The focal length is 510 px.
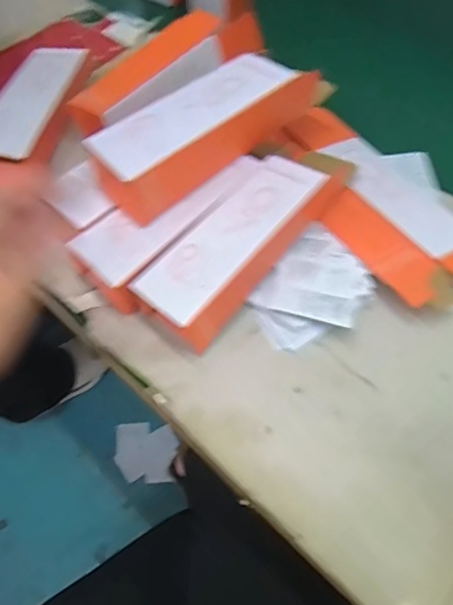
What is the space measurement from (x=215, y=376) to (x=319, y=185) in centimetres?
17.7

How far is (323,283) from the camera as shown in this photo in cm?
44.2

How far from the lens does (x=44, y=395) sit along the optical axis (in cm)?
114.8

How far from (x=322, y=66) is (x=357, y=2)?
0.389 feet

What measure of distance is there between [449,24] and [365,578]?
91.5 centimetres

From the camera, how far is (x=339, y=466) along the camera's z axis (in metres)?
0.374

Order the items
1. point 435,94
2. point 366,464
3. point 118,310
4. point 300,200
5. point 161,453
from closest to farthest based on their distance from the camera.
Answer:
point 366,464
point 300,200
point 118,310
point 435,94
point 161,453

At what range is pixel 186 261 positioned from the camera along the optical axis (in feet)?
1.349

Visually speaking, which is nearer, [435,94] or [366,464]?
[366,464]

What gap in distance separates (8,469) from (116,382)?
29.5cm

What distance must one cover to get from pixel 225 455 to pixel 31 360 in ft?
2.774

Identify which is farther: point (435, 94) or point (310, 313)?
point (435, 94)

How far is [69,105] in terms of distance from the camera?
1.685 feet

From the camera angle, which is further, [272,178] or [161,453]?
[161,453]

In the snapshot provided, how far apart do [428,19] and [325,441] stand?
0.839m

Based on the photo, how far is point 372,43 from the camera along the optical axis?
0.955m

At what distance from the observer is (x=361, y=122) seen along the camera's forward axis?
105.4 centimetres

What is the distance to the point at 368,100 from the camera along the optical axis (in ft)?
3.371

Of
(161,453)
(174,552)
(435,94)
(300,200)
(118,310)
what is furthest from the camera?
(161,453)

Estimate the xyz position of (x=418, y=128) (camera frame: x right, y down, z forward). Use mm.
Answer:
(382, -346, 1024)

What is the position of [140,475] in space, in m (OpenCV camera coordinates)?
(-0.190, 0.379, 1.105)

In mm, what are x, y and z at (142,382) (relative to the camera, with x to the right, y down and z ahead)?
(-68, 65, 412)

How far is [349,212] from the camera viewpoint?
1.544ft
